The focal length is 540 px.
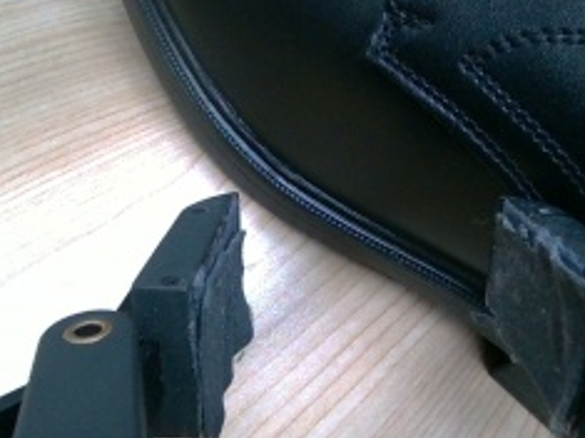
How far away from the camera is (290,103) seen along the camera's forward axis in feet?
0.438

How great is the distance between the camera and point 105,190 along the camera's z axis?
0.145 meters

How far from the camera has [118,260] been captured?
13.8 centimetres

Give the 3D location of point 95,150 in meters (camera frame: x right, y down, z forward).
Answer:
(-0.053, -0.019, 0.149)

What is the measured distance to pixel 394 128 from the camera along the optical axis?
0.119 metres

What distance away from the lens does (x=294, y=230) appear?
0.498 feet

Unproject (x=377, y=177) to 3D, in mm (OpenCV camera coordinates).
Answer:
(20, -10, 130)

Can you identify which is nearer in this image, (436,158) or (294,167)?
(436,158)

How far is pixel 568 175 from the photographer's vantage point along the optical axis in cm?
8.7

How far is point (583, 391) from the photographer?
73 mm

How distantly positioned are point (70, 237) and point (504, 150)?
0.104m

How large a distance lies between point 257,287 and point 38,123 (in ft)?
0.244

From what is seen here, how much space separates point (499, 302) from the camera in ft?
0.324

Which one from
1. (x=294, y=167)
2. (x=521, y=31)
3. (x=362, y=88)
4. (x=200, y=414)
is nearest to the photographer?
(x=200, y=414)

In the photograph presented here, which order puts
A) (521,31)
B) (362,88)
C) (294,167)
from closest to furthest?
1. (521,31)
2. (362,88)
3. (294,167)

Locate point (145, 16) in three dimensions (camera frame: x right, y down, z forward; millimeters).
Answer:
(-39, -55, 148)

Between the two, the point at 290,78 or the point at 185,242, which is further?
the point at 290,78

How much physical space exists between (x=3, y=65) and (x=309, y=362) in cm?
11.7

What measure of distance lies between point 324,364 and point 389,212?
0.139 feet

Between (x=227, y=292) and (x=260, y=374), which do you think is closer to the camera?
(x=227, y=292)

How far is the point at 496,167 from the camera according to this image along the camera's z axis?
94 millimetres

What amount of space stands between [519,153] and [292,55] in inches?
2.31
